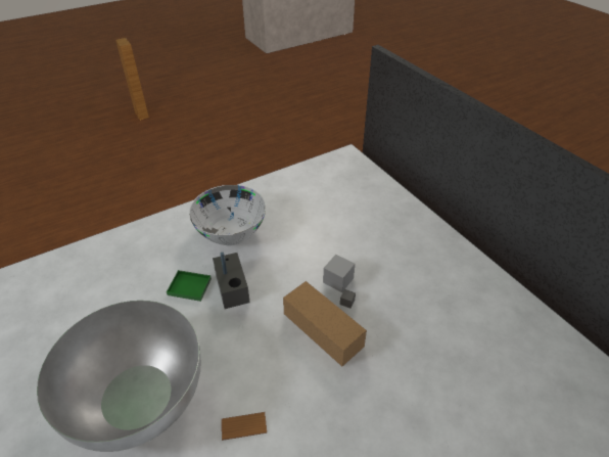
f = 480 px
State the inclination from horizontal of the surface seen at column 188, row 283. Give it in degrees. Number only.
0
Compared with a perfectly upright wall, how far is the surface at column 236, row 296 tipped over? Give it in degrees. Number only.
0
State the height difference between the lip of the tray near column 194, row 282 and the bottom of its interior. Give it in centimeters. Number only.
1.0
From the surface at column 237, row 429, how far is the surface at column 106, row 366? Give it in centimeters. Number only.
26.4
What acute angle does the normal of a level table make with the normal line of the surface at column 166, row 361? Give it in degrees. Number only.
34
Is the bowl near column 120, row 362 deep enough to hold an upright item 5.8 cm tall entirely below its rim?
yes
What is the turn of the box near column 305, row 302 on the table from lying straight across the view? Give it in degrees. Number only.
47
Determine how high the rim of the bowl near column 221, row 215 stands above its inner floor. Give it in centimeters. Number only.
7.0
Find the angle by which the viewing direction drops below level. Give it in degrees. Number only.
44
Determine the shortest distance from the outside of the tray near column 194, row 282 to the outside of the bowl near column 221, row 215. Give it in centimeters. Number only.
7.6
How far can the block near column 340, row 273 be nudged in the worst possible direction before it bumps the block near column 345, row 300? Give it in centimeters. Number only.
0.9
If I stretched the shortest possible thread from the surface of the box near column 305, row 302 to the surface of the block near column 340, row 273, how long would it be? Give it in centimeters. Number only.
5.3
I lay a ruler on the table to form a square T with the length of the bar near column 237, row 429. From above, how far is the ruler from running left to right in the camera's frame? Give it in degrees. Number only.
81
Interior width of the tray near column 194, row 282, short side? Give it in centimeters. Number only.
5.8
